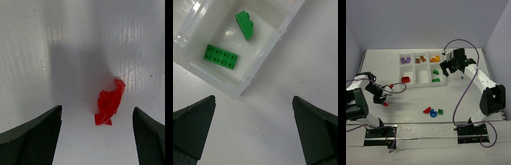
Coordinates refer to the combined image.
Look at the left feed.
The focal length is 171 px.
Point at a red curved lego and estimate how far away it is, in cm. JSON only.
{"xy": [109, 104], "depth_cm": 17.6}
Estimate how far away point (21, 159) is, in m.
0.08
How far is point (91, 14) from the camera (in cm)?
16.0
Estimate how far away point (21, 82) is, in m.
0.17
